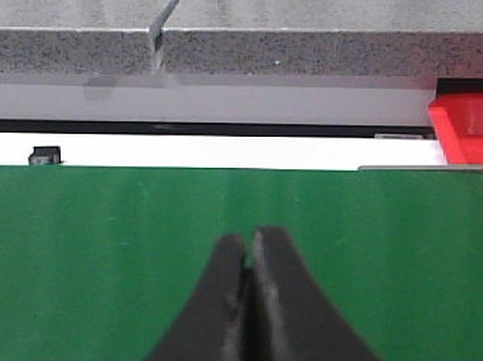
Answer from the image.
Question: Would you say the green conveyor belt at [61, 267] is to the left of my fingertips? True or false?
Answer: True

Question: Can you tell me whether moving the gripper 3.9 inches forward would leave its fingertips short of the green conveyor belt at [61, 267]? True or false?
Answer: True

